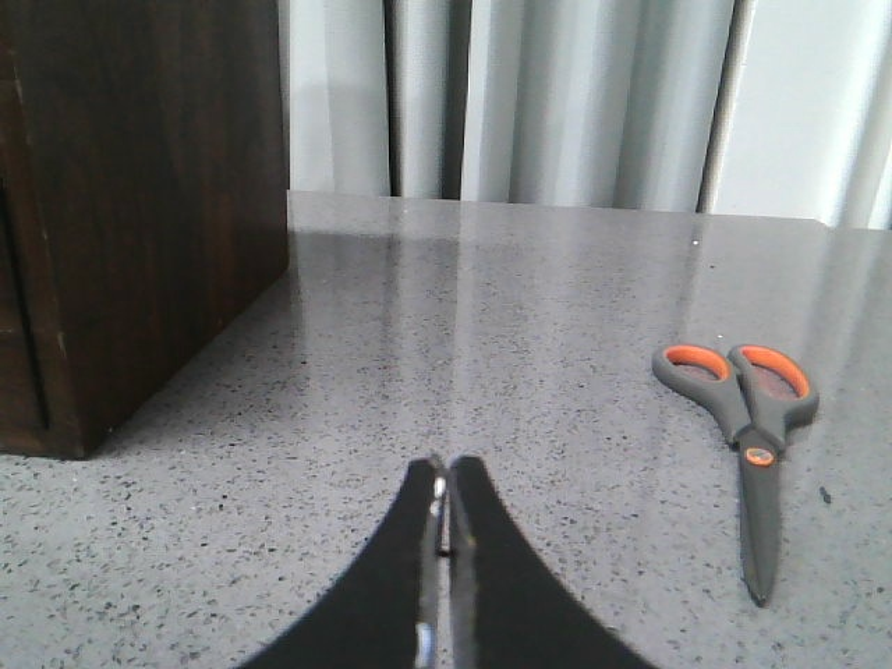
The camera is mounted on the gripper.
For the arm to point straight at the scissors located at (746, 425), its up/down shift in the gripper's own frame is 7.9 cm down.
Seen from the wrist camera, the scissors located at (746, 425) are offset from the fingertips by 13.1 cm to the right.
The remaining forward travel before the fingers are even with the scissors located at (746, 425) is 16.5 cm.
